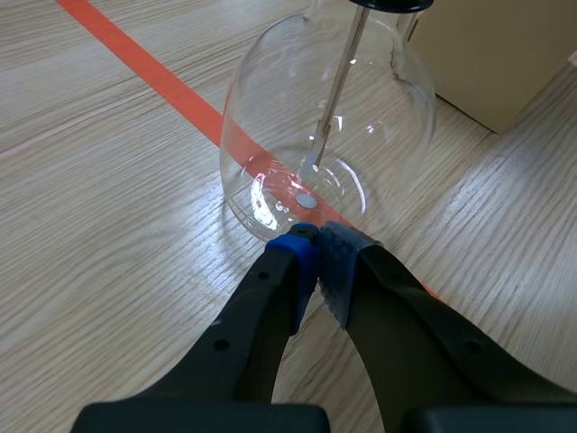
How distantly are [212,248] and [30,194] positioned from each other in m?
0.10

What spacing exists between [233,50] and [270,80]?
6.44 inches

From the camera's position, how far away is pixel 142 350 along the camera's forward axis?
0.15 meters

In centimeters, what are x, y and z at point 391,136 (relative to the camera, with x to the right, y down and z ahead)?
(4.1, -3.6, 14.5)

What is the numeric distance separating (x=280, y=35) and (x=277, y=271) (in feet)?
0.29

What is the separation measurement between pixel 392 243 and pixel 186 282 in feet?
0.37

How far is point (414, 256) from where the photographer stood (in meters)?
0.20

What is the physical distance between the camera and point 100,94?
227mm

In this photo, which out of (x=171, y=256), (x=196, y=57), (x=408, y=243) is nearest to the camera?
(x=171, y=256)

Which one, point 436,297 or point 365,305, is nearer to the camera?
point 365,305

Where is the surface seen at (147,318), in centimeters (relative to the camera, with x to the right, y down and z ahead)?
(-6.4, 4.2, 15.8)

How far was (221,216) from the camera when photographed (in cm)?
19.1

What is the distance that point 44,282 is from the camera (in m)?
0.16

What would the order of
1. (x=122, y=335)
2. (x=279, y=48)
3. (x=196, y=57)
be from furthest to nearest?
1. (x=196, y=57)
2. (x=122, y=335)
3. (x=279, y=48)

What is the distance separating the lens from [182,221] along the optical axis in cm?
18.6

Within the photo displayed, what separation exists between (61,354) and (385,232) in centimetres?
16.6

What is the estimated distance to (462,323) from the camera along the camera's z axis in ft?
0.24

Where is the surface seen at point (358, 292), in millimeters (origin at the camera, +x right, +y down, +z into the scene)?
(19, 20, 102)

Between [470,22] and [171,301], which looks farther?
[470,22]

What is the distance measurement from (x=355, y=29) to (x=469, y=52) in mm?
183

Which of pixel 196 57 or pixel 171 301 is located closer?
pixel 171 301

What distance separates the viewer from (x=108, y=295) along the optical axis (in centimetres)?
16.0

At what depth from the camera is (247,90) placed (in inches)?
5.50
